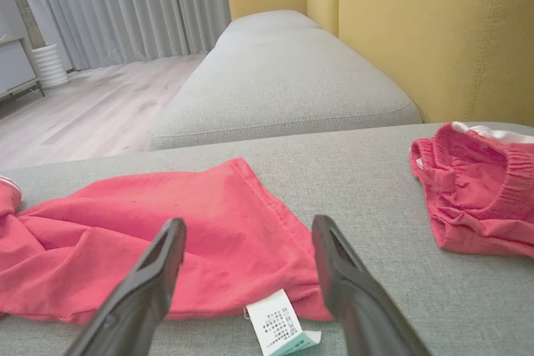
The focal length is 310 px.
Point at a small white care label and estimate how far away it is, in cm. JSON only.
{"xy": [279, 322], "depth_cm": 17.7}
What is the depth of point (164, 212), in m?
0.243
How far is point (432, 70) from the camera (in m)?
0.575
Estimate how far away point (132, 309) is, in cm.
7.3
